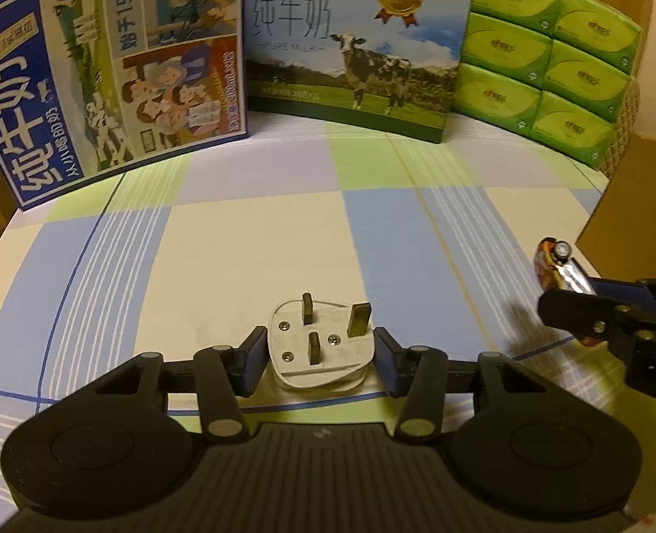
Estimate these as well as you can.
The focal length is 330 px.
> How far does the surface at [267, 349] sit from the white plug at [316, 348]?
25 millimetres.
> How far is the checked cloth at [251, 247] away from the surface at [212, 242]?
31 millimetres.
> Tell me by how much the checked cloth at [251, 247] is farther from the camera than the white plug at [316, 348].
100 millimetres.
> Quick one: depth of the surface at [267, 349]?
140 millimetres.
